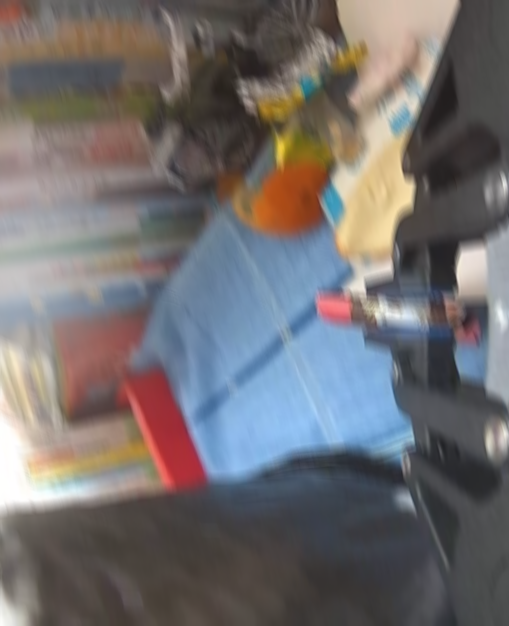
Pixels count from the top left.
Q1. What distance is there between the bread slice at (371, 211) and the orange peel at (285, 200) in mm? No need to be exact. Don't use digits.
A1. sixty millimetres

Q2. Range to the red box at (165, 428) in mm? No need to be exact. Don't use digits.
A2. four hundred eighty-six millimetres

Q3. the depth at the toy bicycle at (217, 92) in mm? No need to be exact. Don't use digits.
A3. two hundred thirty-four millimetres

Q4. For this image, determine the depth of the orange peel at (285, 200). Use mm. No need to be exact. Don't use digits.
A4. two hundred forty-four millimetres

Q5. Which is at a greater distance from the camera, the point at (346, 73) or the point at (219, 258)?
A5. the point at (219, 258)

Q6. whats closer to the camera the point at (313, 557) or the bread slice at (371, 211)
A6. the point at (313, 557)

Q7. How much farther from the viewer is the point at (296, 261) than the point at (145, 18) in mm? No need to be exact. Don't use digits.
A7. ninety-eight millimetres

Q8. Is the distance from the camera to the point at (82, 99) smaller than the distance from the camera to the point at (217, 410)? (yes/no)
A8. yes

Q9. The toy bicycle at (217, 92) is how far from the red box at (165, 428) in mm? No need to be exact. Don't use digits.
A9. three hundred seventy-nine millimetres

